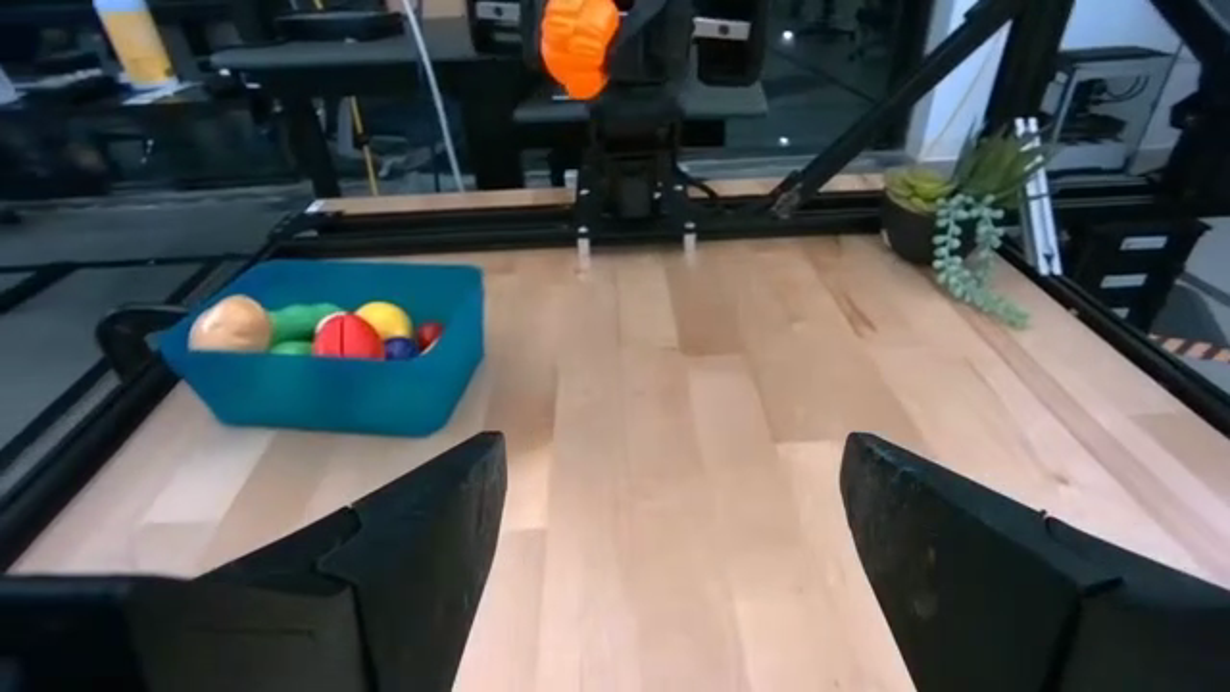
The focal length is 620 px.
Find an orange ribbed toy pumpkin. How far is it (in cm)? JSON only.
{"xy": [569, 54], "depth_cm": 32.5}
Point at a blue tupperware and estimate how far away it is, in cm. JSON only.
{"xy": [339, 395], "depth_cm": 38.7}
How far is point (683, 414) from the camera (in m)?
0.417
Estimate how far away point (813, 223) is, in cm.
63.4
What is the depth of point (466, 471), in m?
0.086
